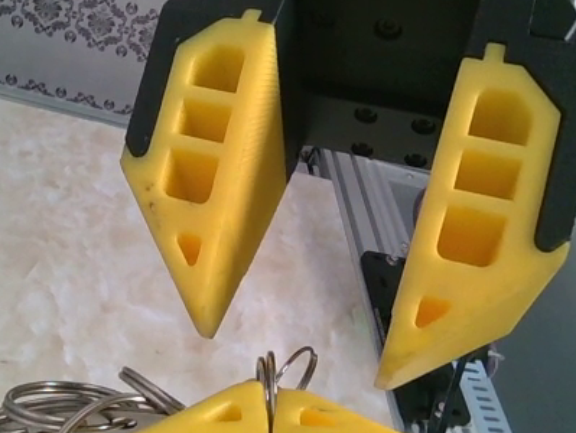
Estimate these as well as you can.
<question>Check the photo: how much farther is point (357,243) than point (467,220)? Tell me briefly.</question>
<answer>Looks like 0.550 metres.</answer>
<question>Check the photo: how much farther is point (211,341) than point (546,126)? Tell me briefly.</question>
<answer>Looks like 0.378 metres.</answer>
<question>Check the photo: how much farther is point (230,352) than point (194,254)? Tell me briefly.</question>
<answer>Looks like 0.369 metres.</answer>
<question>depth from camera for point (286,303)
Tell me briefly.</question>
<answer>I'd estimate 0.549 metres.</answer>
